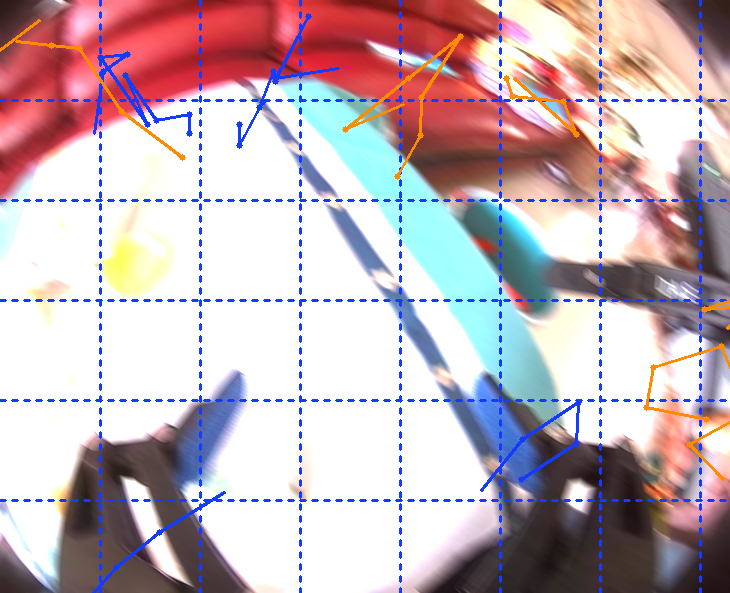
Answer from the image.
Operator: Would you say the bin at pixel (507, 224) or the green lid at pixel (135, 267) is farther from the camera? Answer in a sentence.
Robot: Given the bin at pixel (507, 224) and the green lid at pixel (135, 267), the farther one from the lens is the bin.
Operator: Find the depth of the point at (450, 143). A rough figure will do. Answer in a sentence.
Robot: By my estimate, the point at (450, 143) is 0.62 meters from the camera.
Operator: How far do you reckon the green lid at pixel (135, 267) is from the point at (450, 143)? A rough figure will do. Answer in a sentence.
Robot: The point at (450, 143) lies at a distance from the green lid at pixel (135, 267) of about 0.72 meters.
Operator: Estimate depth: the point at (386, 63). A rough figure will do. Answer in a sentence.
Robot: The point at (386, 63) sits 0.67 meters from the camera.
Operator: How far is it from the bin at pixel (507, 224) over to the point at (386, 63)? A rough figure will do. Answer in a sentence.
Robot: The distance from the bin at pixel (507, 224) to the point at (386, 63) is 0.68 meters.
